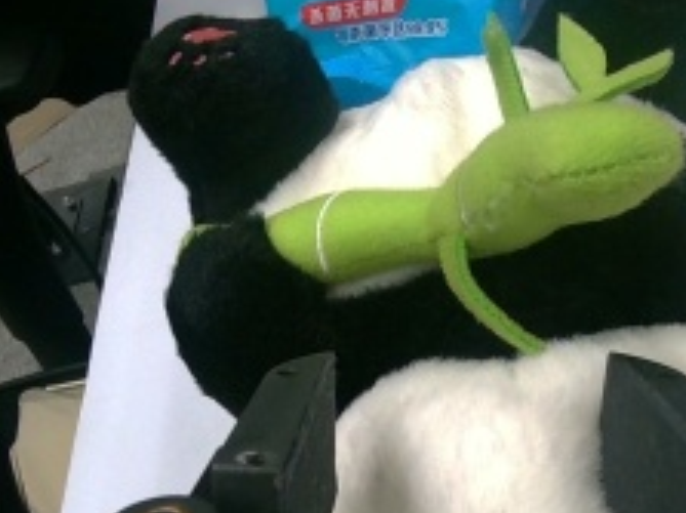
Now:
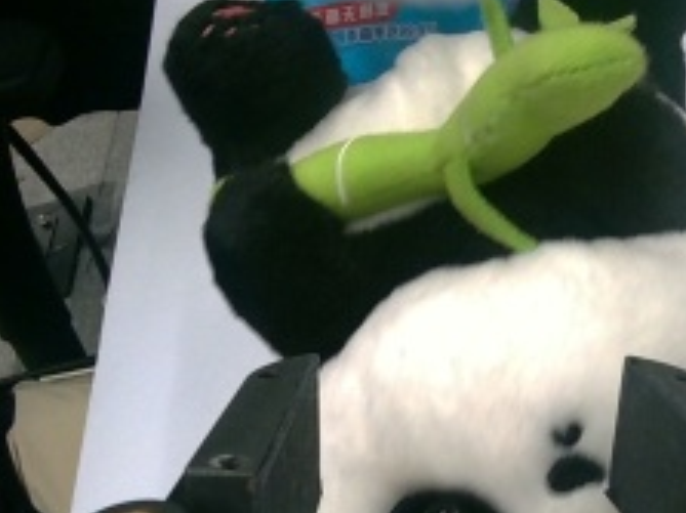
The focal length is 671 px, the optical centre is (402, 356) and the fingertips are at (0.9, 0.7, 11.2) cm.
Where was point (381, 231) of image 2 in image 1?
[369, 298]
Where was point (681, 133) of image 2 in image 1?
out of view
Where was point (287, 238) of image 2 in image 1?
[258, 312]
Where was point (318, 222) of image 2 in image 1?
[295, 292]
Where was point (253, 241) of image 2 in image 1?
[219, 316]
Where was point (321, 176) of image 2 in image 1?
[299, 238]
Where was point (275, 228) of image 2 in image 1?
[243, 302]
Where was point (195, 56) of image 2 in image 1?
[159, 89]
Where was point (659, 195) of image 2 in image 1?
out of view
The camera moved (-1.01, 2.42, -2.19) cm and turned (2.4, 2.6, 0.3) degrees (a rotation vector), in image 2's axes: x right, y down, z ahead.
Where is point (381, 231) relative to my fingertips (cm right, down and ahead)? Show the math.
Match in image 1: (369, 298)
Lens distortion: small
With the camera's turn undone = (369, 298) rotated by (-2.4, -2.6, -0.3) degrees = (338, 326)
Parallax in y = 326 − 231 = 95 px
Pixels from centre = 326 − 356 = -30 px
Depth = (focal length × move down − pixels from centre × move ahead) ÷ parallax = (671 × 2.42 − (-30) × (-2.19)) ÷ 95 = (1623.82 − 65.7) ÷ 95 = 1558.12 ÷ 95 = 16.4 cm
Right of the camera = (x − centre x) × depth ÷ focal length = (381 − 402) × 16.4 ÷ 671 = -0.5 cm
Down from the camera = (y − centre y) × depth ÷ focal length = (231 − 356) × 16.4 ÷ 671 = -3.1 cm
Offset = (right, down, depth) − fingertips = (-0.5, -3.1, 16.4) − (0.9, 0.7, 11.2) = (-1.4, -3.8, 5.2) cm
Between the fingers? no
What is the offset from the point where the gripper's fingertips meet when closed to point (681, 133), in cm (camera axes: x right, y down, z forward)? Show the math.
Match in image 1: out of view, so can't triangulate
Depth ≈ 15.0 cm
Right of the camera = (x − centre x) × depth ÷ focal length = (681 − 402) × 15.0 ÷ 671 = 6.2 cm
Down from the camera = (y − centre y) × depth ÷ focal length = (133 − 356) × 15.0 ÷ 671 = -5.0 cm
Offset = (right, down, depth) − fingertips = (6.2, -5.0, 15.0) − (0.9, 0.7, 11.2) = (5.3, -5.7, 3.8) cm
Between the fingers? no
